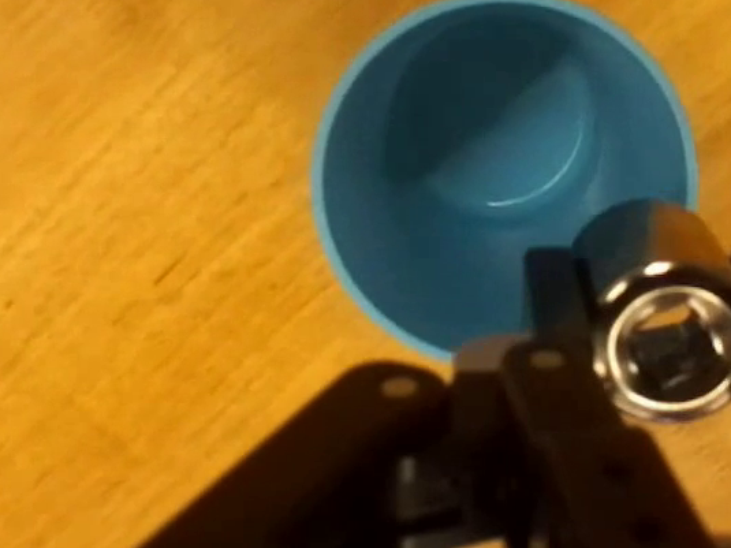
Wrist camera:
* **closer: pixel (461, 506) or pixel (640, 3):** pixel (461, 506)
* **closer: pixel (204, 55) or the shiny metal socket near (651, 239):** the shiny metal socket near (651, 239)
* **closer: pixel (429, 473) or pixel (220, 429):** pixel (429, 473)
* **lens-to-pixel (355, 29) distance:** 271mm
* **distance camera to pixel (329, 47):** 273mm
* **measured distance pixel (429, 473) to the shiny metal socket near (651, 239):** 65mm
